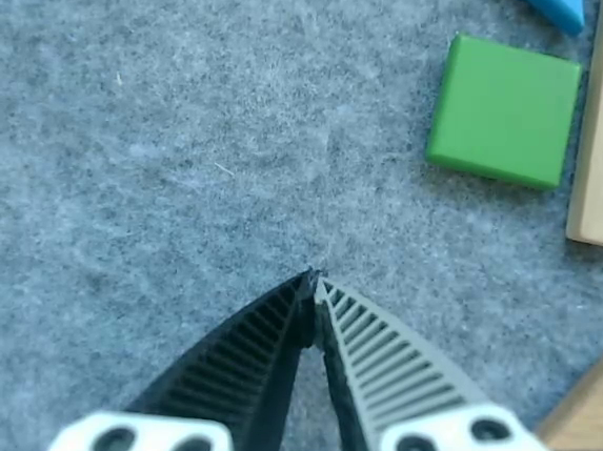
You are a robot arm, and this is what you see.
Turned upside down by a half turn, would the image show the green square in its right half? -> no
Which side of the green square do I nudge, left or right, so it ends up closer to the middle of the image? -> right
